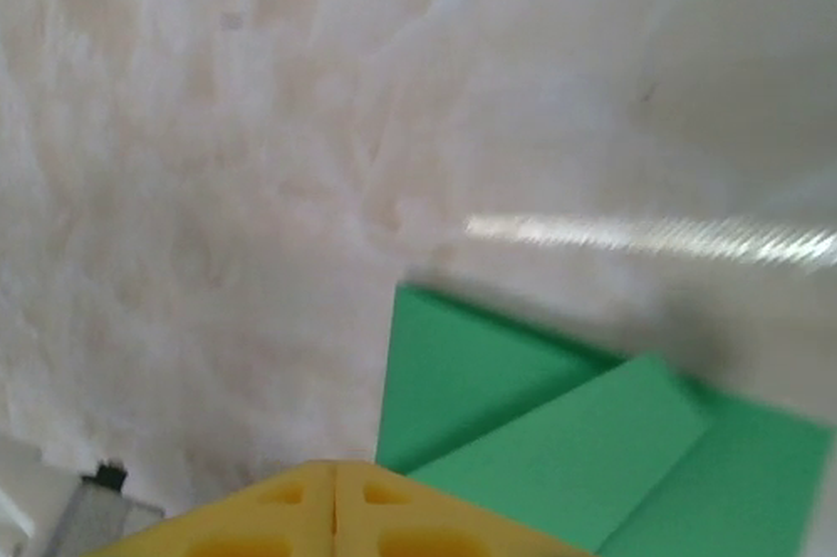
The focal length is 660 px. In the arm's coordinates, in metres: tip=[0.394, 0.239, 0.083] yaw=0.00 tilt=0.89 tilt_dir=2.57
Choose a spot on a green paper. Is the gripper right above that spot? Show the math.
Green paper: pixel (592, 450)
Where the gripper would land: (561, 405)
Gap right in the image ≈ 0.007 m
Gap up in the image ≈ -0.008 m
Image right, in the arm's axes = (cos(yaw), sin(yaw)) = (cos(0.00), sin(0.00)) = (1.000, 0.000)
Image up, in the arm's axes = (-sin(yaw), cos(yaw)) = (0.000, 1.000)
Move = gap right × image right + gap up × image up = 0.007 × (1.000, 0.000) + (-0.008) × (0.000, 1.000) = (0.007, -0.008) m
Goal = tip + move = (0.394, 0.239) + (0.007, -0.008) = (0.401, 0.231) m
Distance to move = √(0.007² + (-0.008)²) = 0.011 m
Lined up (within 0.02 m)? 0.011 < 0.02, so yes
